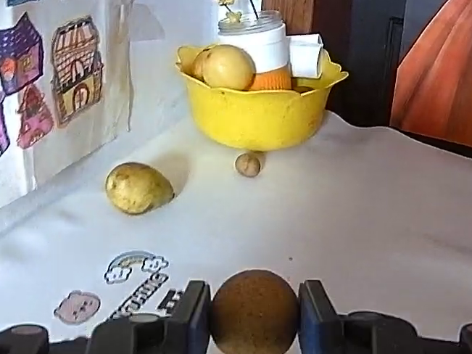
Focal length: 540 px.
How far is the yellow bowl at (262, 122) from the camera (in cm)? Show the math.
Actual size: about 17.0 cm
Edge pixels: (188, 95), (325, 108)
Apparent size = sqrt((325 - 188)^2 + (108 - 95)^2) = 138 px
Distance = focal length * actual size / apparent size = 540 * 17.0 / 138 = 66.5 cm
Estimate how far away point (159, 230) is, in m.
0.521
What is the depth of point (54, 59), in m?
0.496
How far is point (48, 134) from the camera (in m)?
0.505
